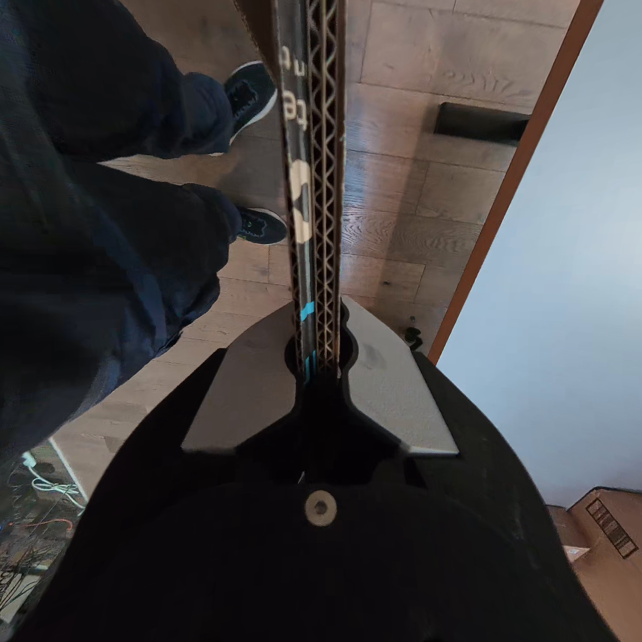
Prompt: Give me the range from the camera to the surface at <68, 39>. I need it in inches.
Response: 11.3 in.

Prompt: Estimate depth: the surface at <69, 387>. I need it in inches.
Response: 9.0 in.

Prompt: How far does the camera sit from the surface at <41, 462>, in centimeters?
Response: 185.9 cm.

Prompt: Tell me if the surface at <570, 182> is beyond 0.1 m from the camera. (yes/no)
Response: Yes.

